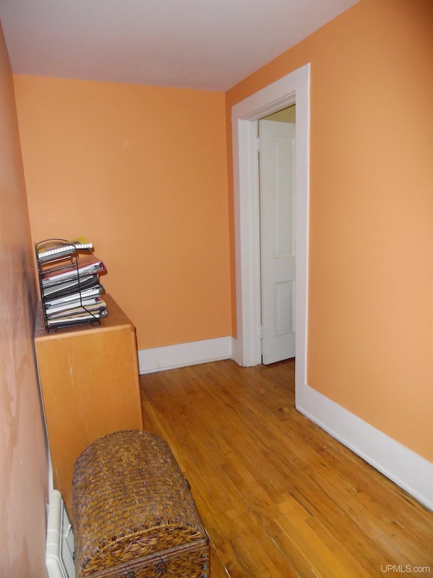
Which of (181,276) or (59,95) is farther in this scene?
(181,276)

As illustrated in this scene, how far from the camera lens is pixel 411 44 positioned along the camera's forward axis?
1.56 meters

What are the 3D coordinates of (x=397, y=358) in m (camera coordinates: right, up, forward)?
(0.86, -0.33, 1.81)

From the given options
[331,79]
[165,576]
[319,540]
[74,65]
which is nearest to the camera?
[165,576]

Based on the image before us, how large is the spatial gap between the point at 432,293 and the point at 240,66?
1.91 meters

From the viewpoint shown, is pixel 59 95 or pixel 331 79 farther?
pixel 59 95

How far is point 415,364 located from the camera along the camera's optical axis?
1.72 m

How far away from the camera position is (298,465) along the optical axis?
6.72ft

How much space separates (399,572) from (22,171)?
292 centimetres

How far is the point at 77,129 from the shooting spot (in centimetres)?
275

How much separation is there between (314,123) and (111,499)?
2062mm

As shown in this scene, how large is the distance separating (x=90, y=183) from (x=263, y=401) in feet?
6.65

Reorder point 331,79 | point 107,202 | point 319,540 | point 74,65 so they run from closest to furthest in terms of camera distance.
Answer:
point 319,540, point 331,79, point 74,65, point 107,202

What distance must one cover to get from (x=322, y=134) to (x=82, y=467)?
1994 millimetres

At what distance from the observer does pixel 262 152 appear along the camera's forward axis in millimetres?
2977

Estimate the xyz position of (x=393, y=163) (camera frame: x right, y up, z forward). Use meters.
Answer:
(0.79, 0.56, 1.72)

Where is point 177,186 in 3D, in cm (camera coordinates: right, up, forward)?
(-31, 83, 309)

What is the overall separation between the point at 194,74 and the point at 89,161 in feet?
3.17

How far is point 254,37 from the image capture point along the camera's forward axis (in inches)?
82.8

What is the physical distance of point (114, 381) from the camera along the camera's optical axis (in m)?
1.81

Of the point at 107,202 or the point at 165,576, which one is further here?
the point at 107,202

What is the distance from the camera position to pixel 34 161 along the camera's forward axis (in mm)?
2676

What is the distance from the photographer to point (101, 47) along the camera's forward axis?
2.18 meters
